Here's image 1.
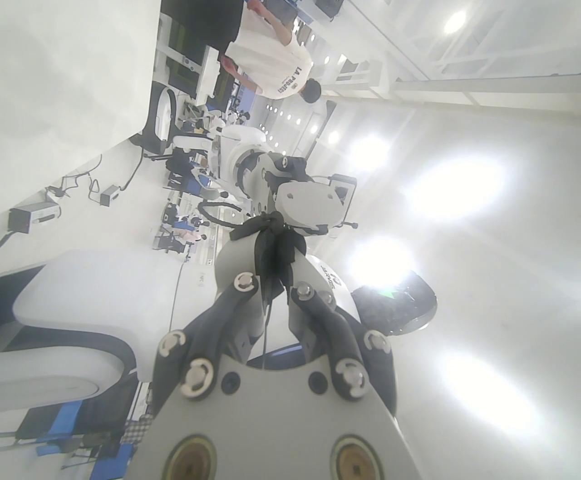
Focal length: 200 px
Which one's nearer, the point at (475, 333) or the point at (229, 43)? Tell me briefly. The point at (229, 43).
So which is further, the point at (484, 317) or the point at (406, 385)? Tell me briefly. Probably the point at (406, 385).
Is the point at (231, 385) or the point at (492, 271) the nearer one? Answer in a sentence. The nearer one is the point at (231, 385).
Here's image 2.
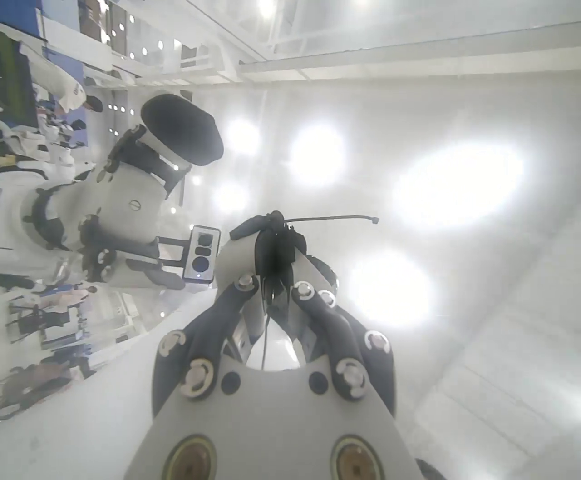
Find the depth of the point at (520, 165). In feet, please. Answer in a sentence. I'd say 4.4 feet.
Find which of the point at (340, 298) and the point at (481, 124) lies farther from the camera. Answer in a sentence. My answer is the point at (340, 298).
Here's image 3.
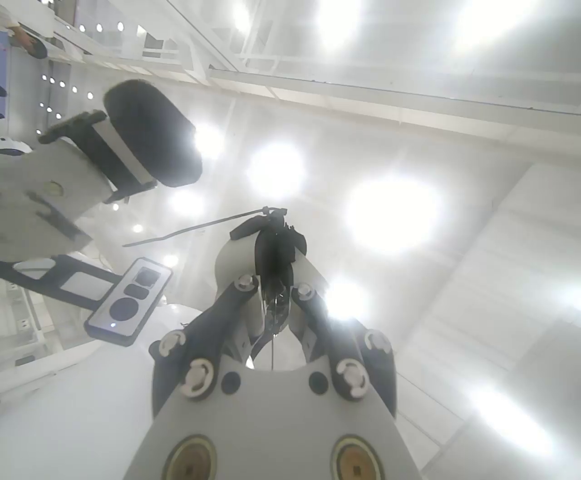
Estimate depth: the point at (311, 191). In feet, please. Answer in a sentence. That's 8.7 feet.
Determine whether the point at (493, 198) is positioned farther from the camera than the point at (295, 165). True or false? false
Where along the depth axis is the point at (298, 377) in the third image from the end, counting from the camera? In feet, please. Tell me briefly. About 0.2 feet from the camera.
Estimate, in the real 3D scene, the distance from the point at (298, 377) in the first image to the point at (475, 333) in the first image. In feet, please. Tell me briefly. roughly 9.3 feet
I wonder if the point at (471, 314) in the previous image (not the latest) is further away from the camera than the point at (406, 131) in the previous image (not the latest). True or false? false
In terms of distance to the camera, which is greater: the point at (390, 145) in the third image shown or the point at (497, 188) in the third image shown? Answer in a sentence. The point at (390, 145) in the third image shown is the farther one.
